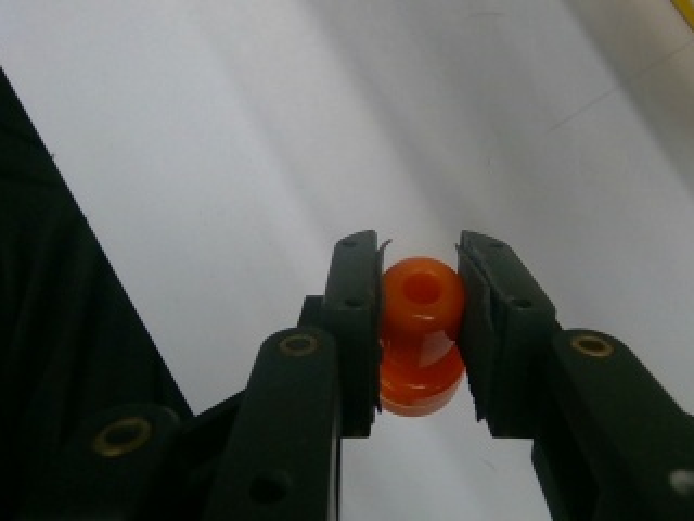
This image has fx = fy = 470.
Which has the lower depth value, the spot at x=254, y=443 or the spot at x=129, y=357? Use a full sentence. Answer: Looking at the spot at x=254, y=443 and the spot at x=129, y=357, what sits nearer the lens is the spot at x=254, y=443.
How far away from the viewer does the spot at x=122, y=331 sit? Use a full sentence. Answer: Relative to the camera, the spot at x=122, y=331 sits at a depth of 320mm.
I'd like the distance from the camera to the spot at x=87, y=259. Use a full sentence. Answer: From the look of it, the spot at x=87, y=259 is 324mm from the camera.
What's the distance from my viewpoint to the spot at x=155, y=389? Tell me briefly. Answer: Measured from the camera, the spot at x=155, y=389 is 315mm away.
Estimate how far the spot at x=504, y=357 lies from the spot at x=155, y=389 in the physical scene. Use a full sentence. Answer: From the spot at x=155, y=389 to the spot at x=504, y=357 it is 291mm.
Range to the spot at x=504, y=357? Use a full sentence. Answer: From the look of it, the spot at x=504, y=357 is 74mm from the camera.
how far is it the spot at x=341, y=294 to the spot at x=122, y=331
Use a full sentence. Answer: From the spot at x=341, y=294 to the spot at x=122, y=331 it is 283mm.
